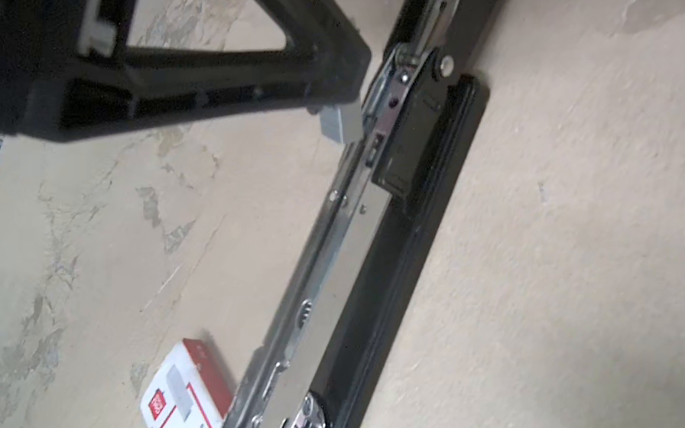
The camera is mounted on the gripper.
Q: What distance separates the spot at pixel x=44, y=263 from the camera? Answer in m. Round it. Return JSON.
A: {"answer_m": 0.40}
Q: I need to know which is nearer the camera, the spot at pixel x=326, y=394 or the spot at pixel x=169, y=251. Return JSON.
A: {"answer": "spot at pixel x=326, y=394"}
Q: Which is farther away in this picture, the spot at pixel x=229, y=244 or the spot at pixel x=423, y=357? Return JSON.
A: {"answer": "spot at pixel x=229, y=244"}
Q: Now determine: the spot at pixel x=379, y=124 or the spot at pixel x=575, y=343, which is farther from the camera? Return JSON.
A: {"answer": "spot at pixel x=379, y=124"}
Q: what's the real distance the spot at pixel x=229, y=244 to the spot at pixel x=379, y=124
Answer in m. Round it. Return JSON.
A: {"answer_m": 0.11}
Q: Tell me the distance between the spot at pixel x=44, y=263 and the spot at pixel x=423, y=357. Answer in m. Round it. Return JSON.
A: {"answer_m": 0.34}
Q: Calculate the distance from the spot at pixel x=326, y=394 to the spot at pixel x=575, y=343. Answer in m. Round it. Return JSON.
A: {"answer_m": 0.09}
